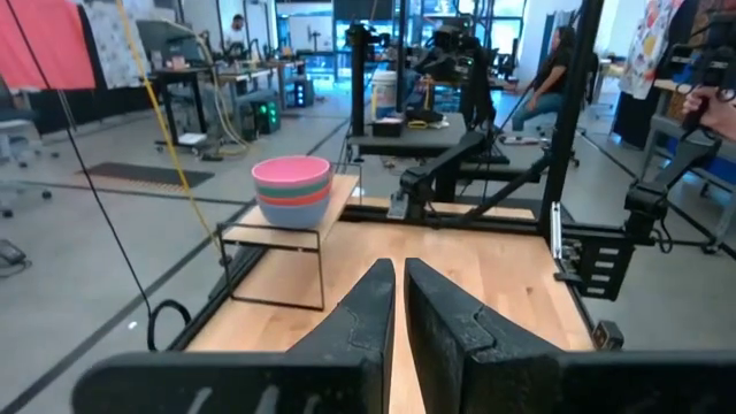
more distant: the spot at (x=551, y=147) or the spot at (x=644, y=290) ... the spot at (x=644, y=290)
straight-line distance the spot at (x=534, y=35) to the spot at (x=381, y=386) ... 5.09 m
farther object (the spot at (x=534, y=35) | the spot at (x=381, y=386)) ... the spot at (x=534, y=35)
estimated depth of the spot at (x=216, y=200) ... 3.06 m
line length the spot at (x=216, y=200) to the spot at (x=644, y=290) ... 3.09 m
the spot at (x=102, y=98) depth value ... 4.81 m
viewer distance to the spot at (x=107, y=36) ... 4.60 m
